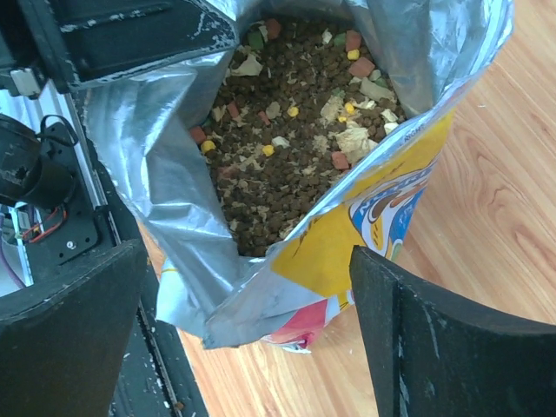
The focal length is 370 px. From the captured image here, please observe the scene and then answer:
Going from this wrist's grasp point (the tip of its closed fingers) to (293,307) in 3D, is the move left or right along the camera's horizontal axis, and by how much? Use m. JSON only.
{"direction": "right", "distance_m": 0.020}

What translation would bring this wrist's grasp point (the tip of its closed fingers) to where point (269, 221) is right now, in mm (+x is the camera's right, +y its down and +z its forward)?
(7, -7, 118)

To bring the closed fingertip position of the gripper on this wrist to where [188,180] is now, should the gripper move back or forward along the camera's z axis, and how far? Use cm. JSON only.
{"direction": "forward", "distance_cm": 3.9}

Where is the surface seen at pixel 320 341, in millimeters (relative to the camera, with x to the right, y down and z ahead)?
(42, 134, 378)

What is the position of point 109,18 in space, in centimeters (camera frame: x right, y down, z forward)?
(-7.0, -7.9, 15.0)

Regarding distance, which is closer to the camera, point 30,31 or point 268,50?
point 30,31

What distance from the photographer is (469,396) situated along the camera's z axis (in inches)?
2.60

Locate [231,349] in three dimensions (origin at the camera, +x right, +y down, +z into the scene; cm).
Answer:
(-5.0, 14.9, 39.3)

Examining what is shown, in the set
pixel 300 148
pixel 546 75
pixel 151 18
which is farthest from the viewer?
pixel 546 75

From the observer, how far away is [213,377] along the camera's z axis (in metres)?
0.388

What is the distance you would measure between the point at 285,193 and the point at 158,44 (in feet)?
0.458

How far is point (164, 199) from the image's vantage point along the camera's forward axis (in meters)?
0.166

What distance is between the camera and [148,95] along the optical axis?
168 millimetres

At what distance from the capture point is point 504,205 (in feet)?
1.240

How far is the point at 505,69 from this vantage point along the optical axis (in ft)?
1.358

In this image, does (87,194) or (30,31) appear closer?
(30,31)

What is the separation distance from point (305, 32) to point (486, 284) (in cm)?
28.5

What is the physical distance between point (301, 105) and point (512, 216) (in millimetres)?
243

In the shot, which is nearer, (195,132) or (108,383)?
(108,383)

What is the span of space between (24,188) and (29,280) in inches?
5.43

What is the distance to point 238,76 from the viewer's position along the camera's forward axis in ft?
0.988

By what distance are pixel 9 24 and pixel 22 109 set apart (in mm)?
516

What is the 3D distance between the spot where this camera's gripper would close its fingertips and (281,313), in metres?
0.042

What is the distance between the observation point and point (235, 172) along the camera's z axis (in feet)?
0.943

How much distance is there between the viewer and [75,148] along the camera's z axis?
1.615ft

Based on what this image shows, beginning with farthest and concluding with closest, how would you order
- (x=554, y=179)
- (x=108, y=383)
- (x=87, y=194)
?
1. (x=87, y=194)
2. (x=554, y=179)
3. (x=108, y=383)

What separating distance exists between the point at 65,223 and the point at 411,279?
469 millimetres
